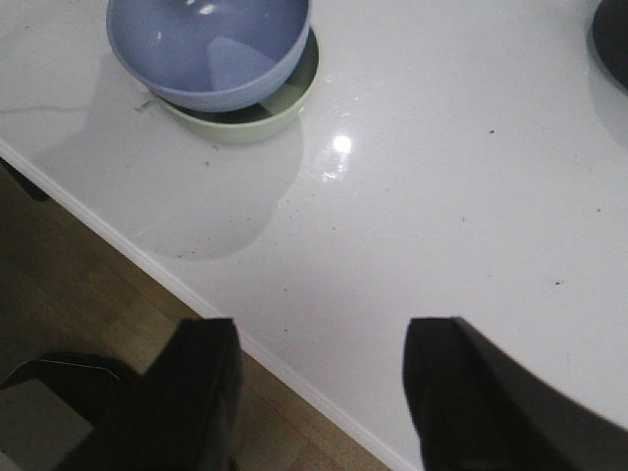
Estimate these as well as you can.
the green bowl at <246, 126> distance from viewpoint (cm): 33.7
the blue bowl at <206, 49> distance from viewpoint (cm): 39.5
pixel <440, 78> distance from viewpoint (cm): 44.0
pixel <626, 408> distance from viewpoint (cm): 34.1
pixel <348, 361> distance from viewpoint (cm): 33.6
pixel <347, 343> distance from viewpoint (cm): 34.1
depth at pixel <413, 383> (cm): 10.1
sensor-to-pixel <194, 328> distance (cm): 10.1
